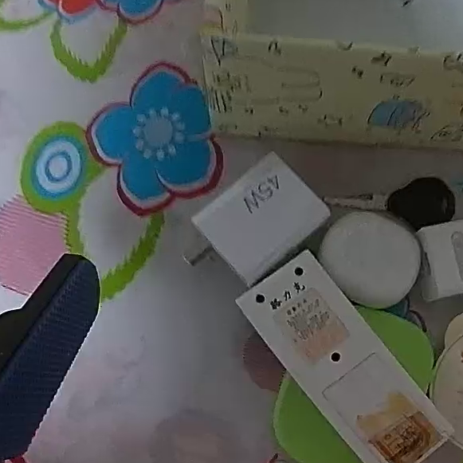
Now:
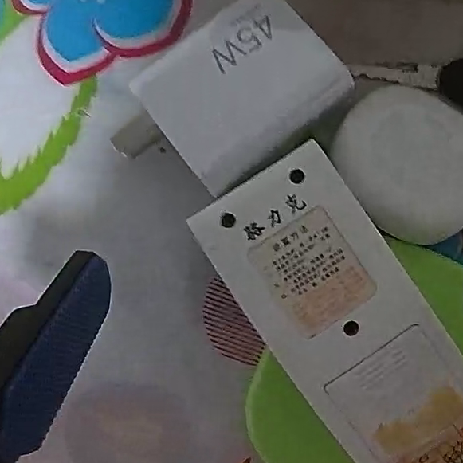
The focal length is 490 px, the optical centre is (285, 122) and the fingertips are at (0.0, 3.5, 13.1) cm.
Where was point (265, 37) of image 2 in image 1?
[275, 188]
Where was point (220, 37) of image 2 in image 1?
[247, 190]
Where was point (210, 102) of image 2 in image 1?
[244, 230]
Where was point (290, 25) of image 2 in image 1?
[290, 181]
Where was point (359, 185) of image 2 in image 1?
[335, 274]
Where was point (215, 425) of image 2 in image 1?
[254, 433]
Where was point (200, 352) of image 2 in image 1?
[242, 386]
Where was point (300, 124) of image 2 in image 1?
[299, 240]
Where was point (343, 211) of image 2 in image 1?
[327, 290]
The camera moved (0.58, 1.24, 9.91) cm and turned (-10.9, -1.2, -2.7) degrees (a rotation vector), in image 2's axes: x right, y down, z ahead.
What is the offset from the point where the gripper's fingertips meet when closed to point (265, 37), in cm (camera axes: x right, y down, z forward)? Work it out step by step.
Same point in image 1: (275, 188)
Lens distortion: small
Corrected for the turn = (275, 188) rotated by (10.9, 1.2, 2.7) degrees = (284, 94)
Parallax in y = 94 - 37 = 57 px
Pixels from centre = 94 - 122 = -28 px
Depth = (focal length × move down - pixels from centre × move ahead) / parallax = (490 × 1.24 - (-28) × 9.91) / 57 = (607.6 - (-277.48)) / 57 = 885.08 / 57 = 15.5 cm
Right of the camera = (x - centre x) × depth / focal length = (265 - 285) × 15.5 / 490 = -0.6 cm
Down from the camera = (y - centre y) × depth / focal length = (37 - 122) × 15.5 / 490 = -2.7 cm
From the fingertips = (right, down, depth) - fingertips = (-0.6, -2.7, 15.5) - (0.0, 3.5, 13.1) = (-0.6, -6.2, 2.4) cm
Between the fingers? no
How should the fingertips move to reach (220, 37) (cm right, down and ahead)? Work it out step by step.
Same point in image 1: (247, 190)
Lens distortion: small
Corrected for the turn = (247, 190) rotated by (10.9, 1.2, 2.7) degrees = (257, 95)
Parallax in y = 95 - 37 = 58 px
Pixels from centre = 95 - 122 = -27 px
Depth = (focal length × move down - pixels from centre × move ahead) / parallax = (490 × 1.24 - (-27) × 9.91) / 58 = (607.6 - (-267.57)) / 58 = 875.17 / 58 = 15.1 cm
Right of the camera = (x - centre x) × depth / focal length = (220 - 285) × 15.1 / 490 = -2.0 cm
Down from the camera = (y - centre y) × depth / focal length = (37 - 122) × 15.1 / 490 = -2.6 cm
From the fingertips = (right, down, depth) - fingertips = (-2.0, -2.6, 15.1) - (0.0, 3.5, 13.1) = (-2.0, -6.1, 2.0) cm
Between the fingers? no
